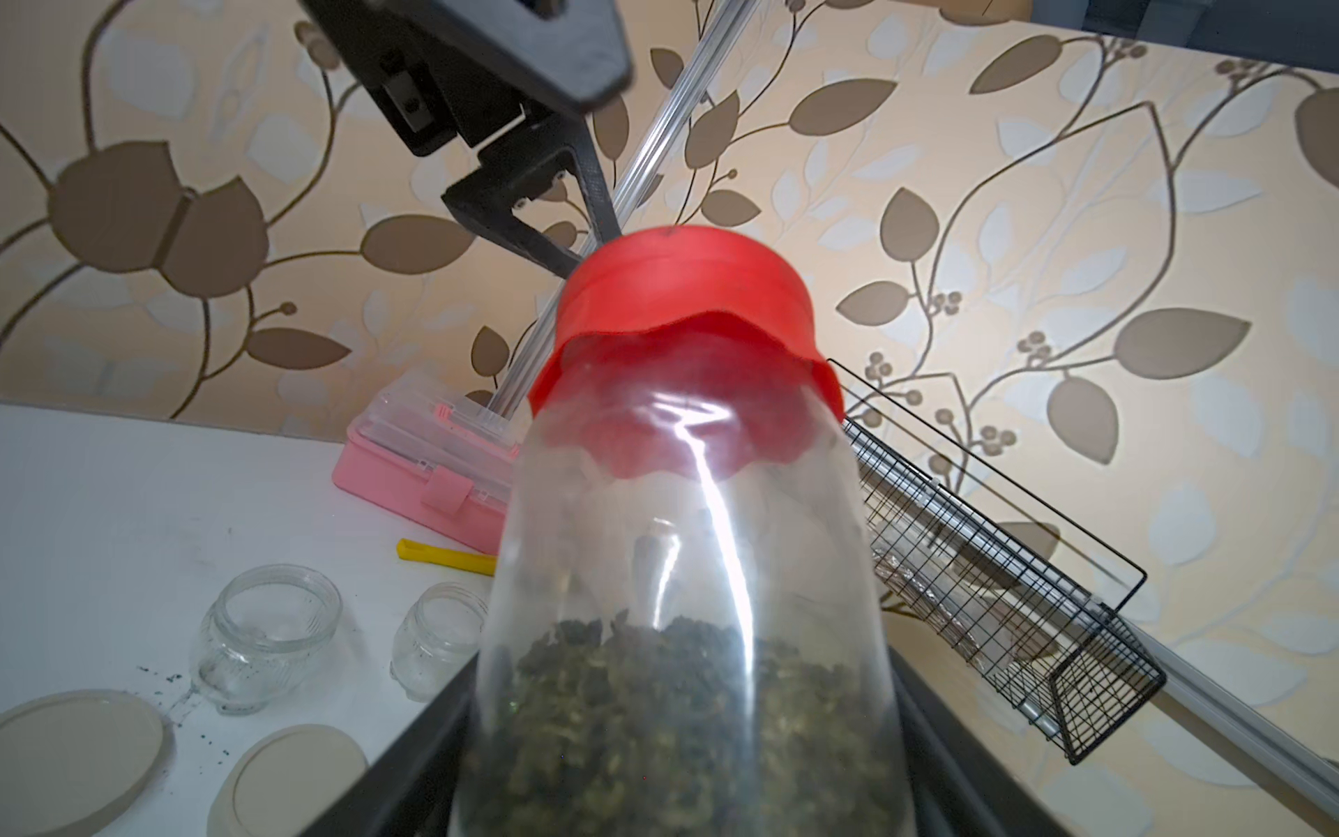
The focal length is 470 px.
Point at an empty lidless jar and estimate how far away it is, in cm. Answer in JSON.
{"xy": [264, 638], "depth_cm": 34.5}
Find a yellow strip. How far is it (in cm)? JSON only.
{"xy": [441, 557], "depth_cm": 59.9}
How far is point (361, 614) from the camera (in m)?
0.480
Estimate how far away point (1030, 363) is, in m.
0.536
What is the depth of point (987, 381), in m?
0.552
